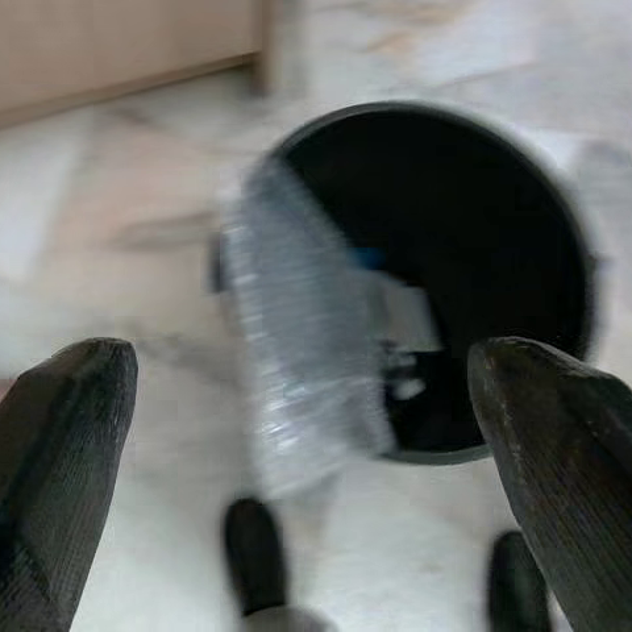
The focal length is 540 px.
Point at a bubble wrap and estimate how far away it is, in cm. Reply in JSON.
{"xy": [292, 273], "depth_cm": 37.9}
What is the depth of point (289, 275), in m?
0.375
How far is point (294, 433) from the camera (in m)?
0.331
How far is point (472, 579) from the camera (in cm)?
58.7
